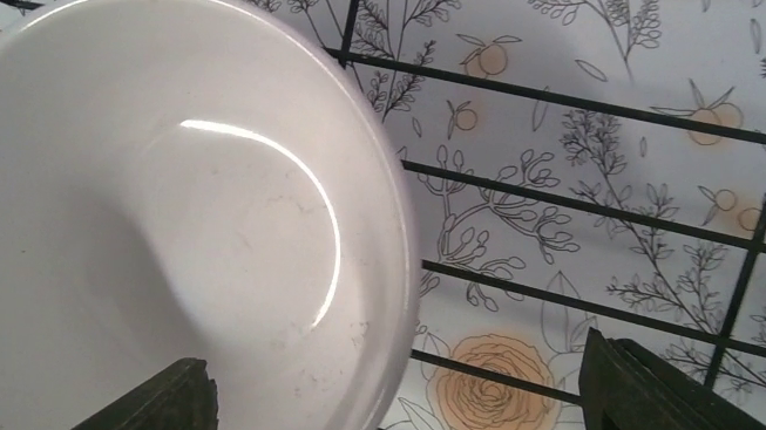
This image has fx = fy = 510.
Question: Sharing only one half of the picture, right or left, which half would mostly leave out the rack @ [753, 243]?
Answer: Left.

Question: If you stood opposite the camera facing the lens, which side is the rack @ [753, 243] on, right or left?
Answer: Left.

